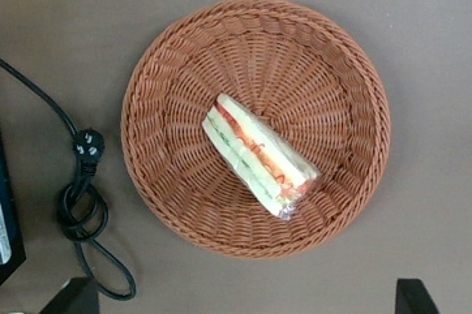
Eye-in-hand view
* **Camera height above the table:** 23.1 inches.
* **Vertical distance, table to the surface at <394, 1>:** 0.0 inches.
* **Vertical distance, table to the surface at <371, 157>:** 2.1 inches.
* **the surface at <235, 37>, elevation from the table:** 0.6 inches.
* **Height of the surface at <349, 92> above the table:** 0.8 inches.
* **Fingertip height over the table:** 17.4 inches.
